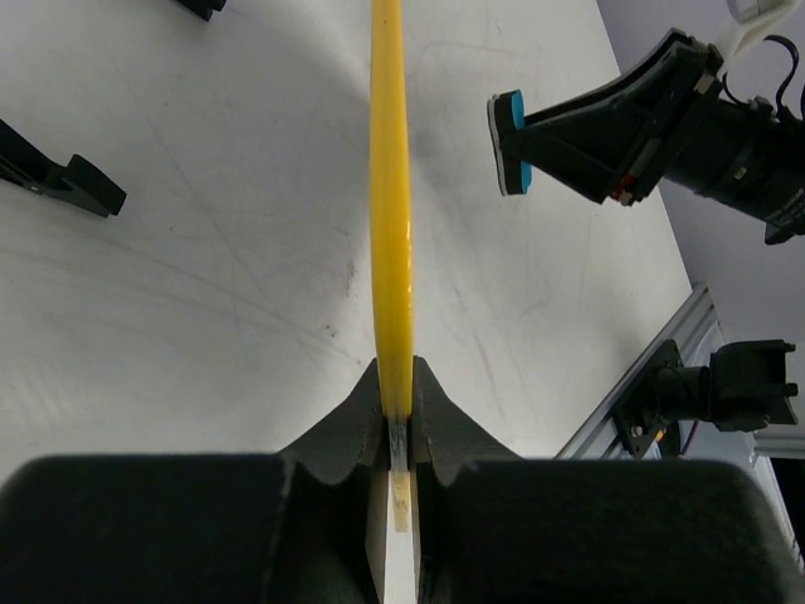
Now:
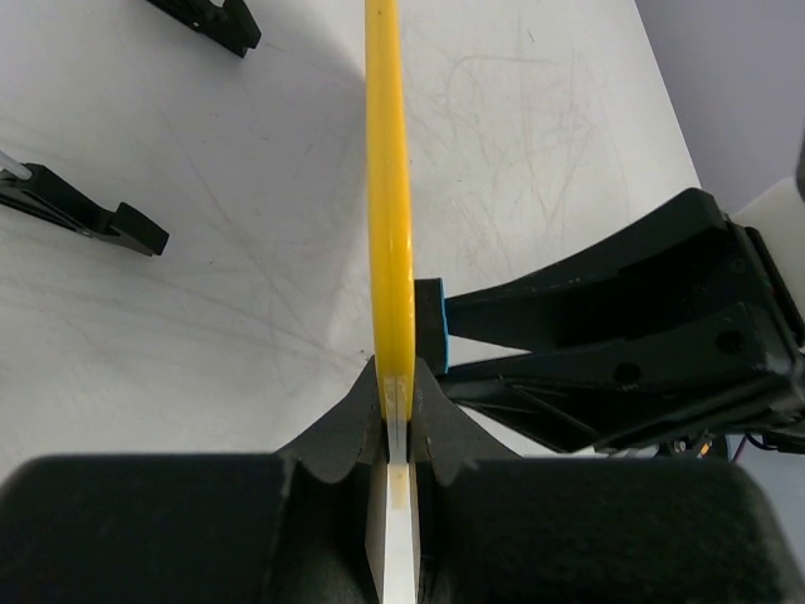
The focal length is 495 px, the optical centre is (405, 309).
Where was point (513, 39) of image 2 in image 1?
[481, 28]
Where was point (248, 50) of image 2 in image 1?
[213, 13]
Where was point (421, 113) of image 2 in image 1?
hidden
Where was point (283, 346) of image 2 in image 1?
[246, 318]
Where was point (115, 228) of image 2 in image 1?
[67, 181]
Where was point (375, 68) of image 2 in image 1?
moved
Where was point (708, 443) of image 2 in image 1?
[663, 429]
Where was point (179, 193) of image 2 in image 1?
[137, 154]
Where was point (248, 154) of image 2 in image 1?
[212, 119]
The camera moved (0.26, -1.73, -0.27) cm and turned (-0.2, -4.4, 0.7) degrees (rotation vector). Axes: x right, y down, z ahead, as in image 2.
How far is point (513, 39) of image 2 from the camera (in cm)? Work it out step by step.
In image 1: (481, 28)
Lens distortion: small
Without the rotation = (481, 28) rotated by (0.2, 4.4, -0.7) degrees = (517, 20)
Parallax in y = 20 − 39 = -19 px
Pixels from centre = 20 − 309 = -289 px
Depth = (focal length × move down − pixels from centre × move ahead) ÷ parallax = (495 × (-1.73) − (-289) × (-0.27)) ÷ (-19) = (-856.35 − 78.03) ÷ (-19) = -934.38 ÷ (-19) = 49.2 cm
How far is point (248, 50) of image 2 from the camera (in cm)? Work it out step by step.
In image 1: (213, 13)
Lens distortion: small
Without the rotation = (213, 13) rotated by (0.2, 4.4, -0.7) degrees = (252, 21)
Parallax in y = 21 − 50 = -29 px
Pixels from centre = 21 − 309 = -288 px
Depth = (focal length × move down − pixels from centre × move ahead) ÷ parallax = (495 × (-1.73) − (-288) × (-0.27)) ÷ (-29) = (-856.35 − 77.76) ÷ (-29) = -934.11 ÷ (-29) = 32.2 cm
